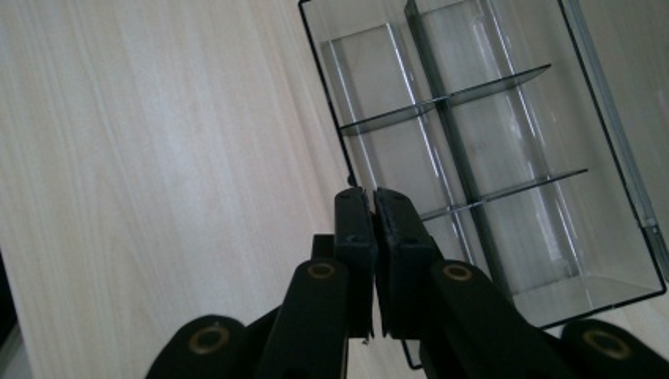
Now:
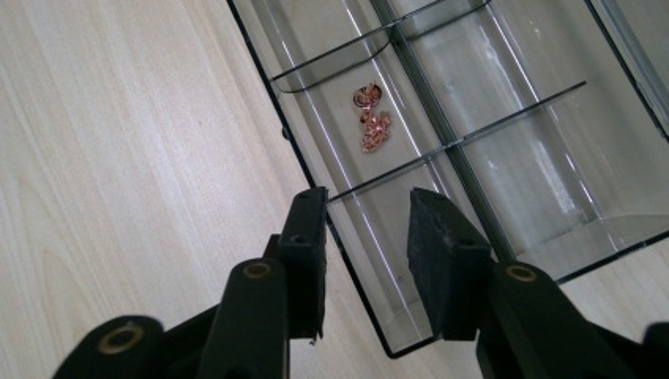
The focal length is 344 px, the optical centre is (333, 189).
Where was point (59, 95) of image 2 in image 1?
[141, 104]
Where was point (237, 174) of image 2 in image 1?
[290, 197]
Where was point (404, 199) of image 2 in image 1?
hidden
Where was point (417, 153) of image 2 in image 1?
[444, 203]
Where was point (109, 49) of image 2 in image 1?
[190, 70]
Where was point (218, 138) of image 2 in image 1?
[278, 163]
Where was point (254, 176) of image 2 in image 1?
[305, 200]
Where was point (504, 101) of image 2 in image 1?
[519, 168]
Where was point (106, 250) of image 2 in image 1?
[168, 245]
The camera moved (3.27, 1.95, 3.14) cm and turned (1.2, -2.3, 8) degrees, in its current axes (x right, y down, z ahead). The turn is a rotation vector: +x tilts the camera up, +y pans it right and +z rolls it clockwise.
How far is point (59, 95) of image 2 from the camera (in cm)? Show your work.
Match in image 1: (141, 104)
Lens distortion: small
Corrected for the turn = (141, 104) rotated by (-1.2, 2.3, -8) degrees = (150, 139)
Parallax in x = 150 − 59 = 91 px
Pixels from centre = 150 − 333 = -183 px
Depth = (focal length × move right − pixels from centre × move ahead) ÷ parallax = (344 × 3.27 − (-183) × 3.14) ÷ 91 = (1124.88 − (-574.62)) ÷ 91 = 1699.5 ÷ 91 = 18.7 cm
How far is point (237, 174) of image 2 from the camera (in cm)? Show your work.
Match in image 1: (290, 197)
Lens distortion: small
Corrected for the turn = (290, 197) rotated by (-1.2, 2.3, -8) degrees = (306, 209)
Parallax in x = 306 − 237 = 69 px
Pixels from centre = 306 − 333 = -27 px
Depth = (focal length × move right − pixels from centre × move ahead) ÷ parallax = (344 × 3.27 − (-27) × 3.14) ÷ 69 = (1124.88 − (-84.78)) ÷ 69 = 1209.66 ÷ 69 = 17.5 cm
